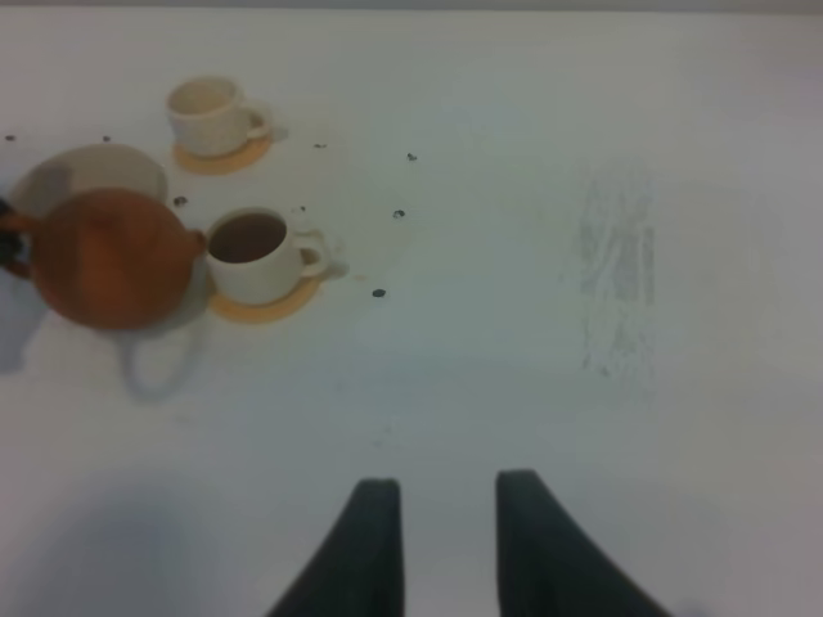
The lateral offset of the round reddish-brown clay teapot from the gripper fingertips is 0.149 metres to the left.
Counting only the direction the gripper points, the round reddish-brown clay teapot is ahead of the jaw tips by 0.286 metres.
